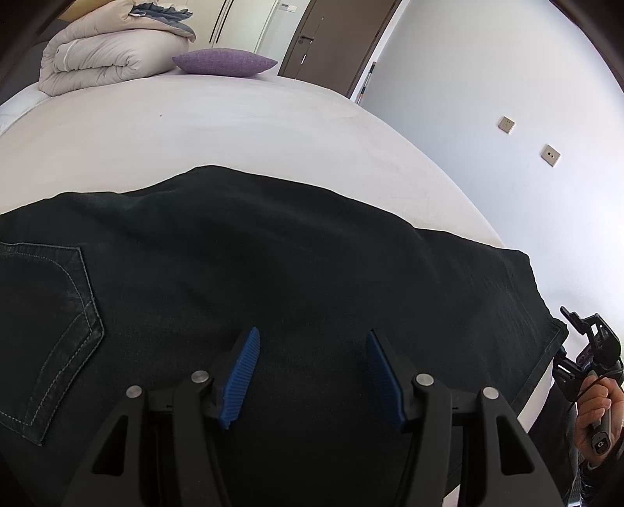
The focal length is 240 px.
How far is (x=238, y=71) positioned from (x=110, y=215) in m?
0.961

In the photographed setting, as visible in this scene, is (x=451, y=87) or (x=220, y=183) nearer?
(x=220, y=183)

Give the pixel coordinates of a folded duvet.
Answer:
(109, 59)

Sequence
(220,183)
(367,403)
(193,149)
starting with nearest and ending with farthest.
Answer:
(367,403), (220,183), (193,149)

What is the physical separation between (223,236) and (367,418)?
0.410ft

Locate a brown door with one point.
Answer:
[335, 39]

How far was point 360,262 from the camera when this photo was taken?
6.14 inches

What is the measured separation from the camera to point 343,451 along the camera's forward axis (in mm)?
85

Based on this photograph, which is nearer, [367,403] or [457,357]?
[367,403]

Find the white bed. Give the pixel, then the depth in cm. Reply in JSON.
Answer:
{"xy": [234, 129], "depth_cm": 29.4}

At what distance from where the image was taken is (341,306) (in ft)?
0.434

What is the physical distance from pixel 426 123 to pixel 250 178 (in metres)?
1.945

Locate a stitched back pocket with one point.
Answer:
(47,320)

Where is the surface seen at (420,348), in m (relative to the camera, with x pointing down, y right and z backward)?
(0.048, 0.067, -0.131)

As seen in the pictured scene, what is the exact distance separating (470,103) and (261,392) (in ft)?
6.049

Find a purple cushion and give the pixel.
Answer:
[224,62]

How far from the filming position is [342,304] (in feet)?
0.438

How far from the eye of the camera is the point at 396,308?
0.145 meters

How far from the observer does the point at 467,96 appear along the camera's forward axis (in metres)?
1.041

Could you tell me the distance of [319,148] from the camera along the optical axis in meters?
0.327

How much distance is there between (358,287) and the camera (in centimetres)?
14.4

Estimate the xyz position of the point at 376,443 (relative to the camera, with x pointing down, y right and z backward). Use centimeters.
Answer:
(8.1, 3.0, -8.8)
